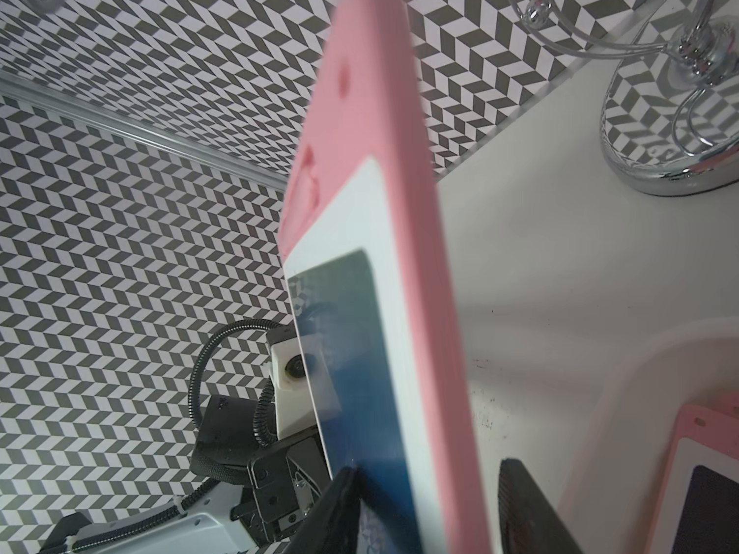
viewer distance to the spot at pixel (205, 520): 327 mm
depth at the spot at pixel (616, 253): 230 mm
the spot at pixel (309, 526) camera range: 71 mm
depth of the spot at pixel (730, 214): 173 mm
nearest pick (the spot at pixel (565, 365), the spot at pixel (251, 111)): the spot at pixel (565, 365)
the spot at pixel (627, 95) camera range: 245 mm
